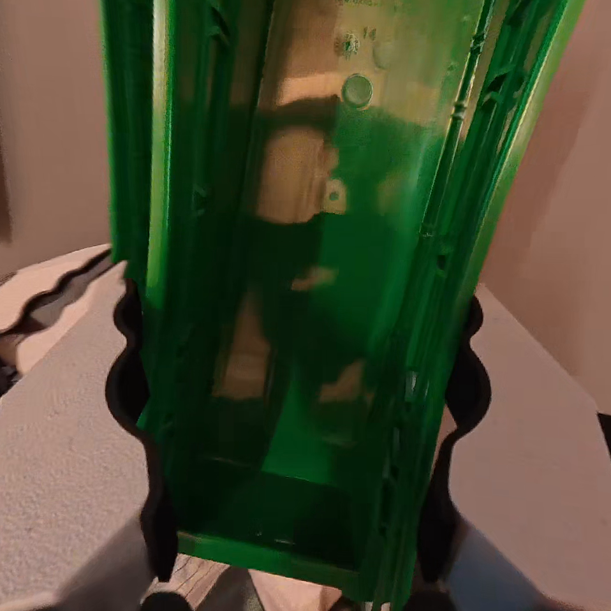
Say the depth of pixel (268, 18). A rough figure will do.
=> about 0.18 meters
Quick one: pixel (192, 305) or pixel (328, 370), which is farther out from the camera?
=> pixel (328, 370)
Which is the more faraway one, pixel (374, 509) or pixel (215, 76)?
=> pixel (374, 509)
